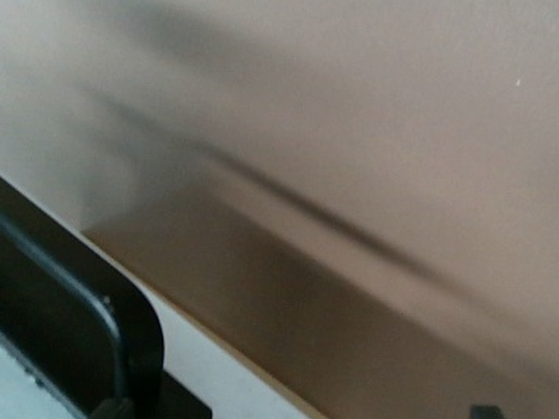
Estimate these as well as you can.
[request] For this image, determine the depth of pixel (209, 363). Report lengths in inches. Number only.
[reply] 7.4
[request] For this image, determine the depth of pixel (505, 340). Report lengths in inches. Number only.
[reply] 9.6
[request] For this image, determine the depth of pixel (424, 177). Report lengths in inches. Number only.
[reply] 9.9
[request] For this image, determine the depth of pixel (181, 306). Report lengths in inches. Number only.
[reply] 15.5
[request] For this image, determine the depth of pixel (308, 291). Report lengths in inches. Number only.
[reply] 12.4
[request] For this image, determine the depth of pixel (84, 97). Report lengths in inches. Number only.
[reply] 16.0
